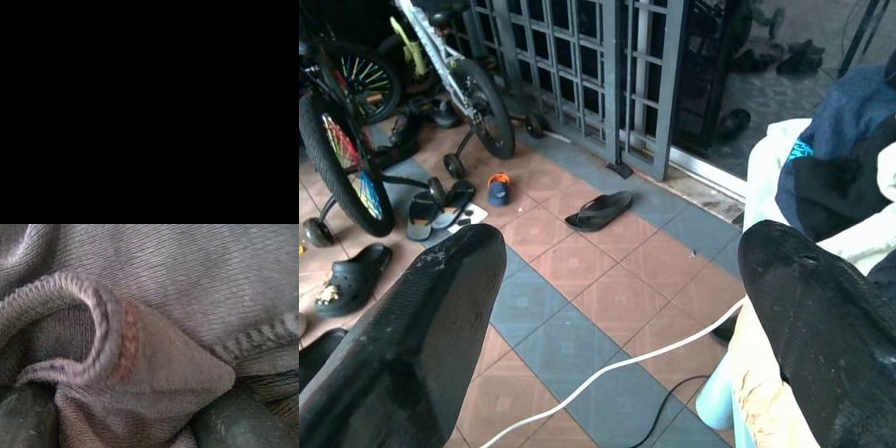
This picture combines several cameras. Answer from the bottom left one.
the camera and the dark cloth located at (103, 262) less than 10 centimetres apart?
yes
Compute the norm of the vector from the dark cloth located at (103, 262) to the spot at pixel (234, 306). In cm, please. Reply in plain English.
About 2.5 centimetres, straight-line.
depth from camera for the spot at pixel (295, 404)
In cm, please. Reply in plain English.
The camera is 9.1 centimetres from the spot at pixel (295, 404).
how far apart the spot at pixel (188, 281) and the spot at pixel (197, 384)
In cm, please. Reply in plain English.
Straight line: 1.8 centimetres.
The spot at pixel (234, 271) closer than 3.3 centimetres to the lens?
no
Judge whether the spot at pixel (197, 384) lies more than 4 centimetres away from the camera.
yes
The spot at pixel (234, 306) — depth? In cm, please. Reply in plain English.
It's roughly 7.8 centimetres from the lens.
